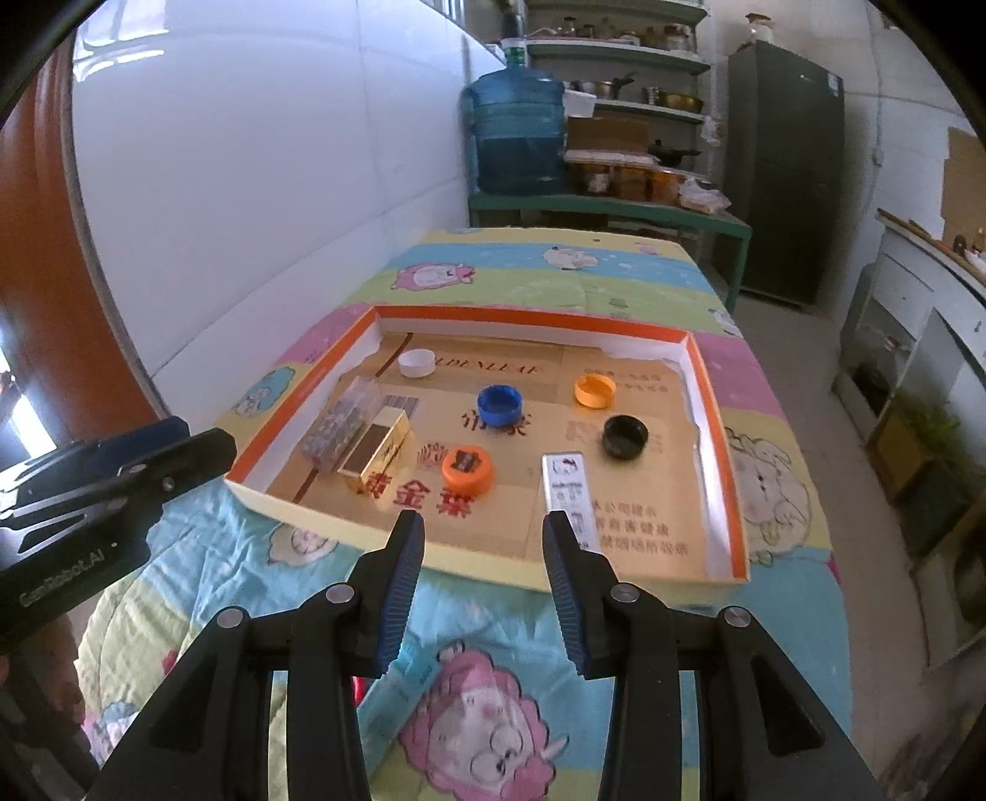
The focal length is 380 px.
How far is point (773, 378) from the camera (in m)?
1.130
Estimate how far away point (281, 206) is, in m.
0.326
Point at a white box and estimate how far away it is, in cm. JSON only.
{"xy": [570, 493], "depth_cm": 20.4}
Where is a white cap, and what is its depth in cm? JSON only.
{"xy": [418, 362], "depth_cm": 30.8}
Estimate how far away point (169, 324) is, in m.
0.229
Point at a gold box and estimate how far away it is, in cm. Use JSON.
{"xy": [376, 453], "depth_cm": 22.9}
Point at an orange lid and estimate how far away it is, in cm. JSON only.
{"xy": [467, 470], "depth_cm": 22.1}
